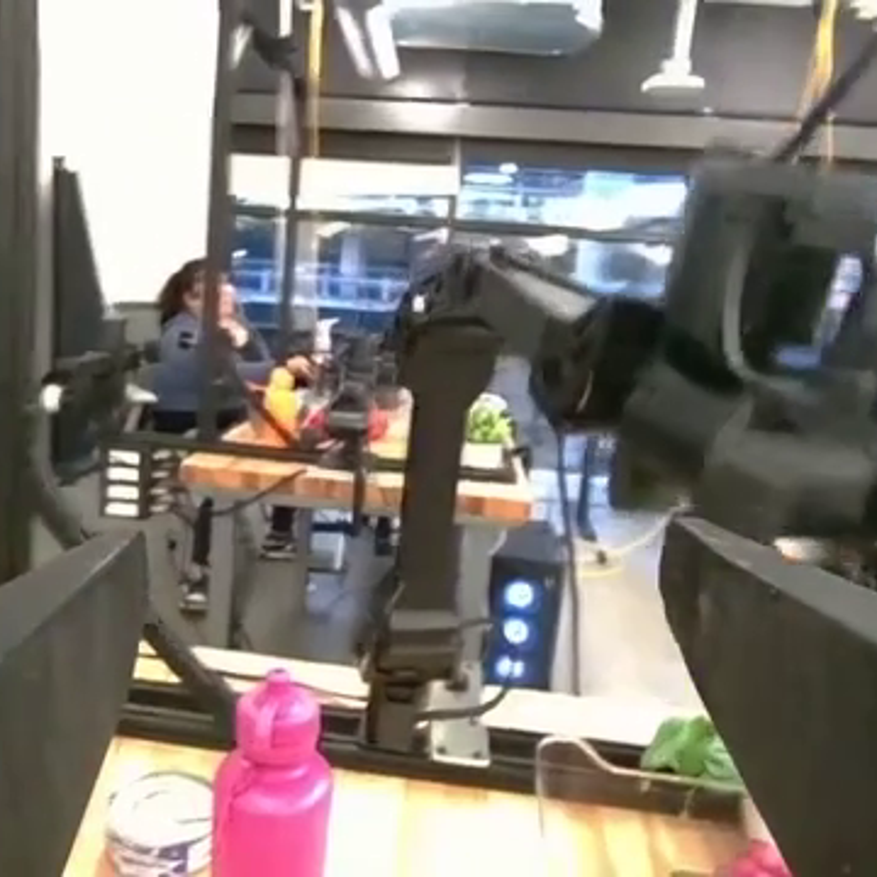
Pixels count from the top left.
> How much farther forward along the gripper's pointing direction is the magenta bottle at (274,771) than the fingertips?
0.252 metres
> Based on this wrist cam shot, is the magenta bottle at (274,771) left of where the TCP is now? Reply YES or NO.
YES
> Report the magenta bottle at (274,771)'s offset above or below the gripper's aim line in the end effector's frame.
down by 0.278 metres
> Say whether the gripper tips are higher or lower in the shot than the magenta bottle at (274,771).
higher
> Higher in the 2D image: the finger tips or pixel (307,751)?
the finger tips
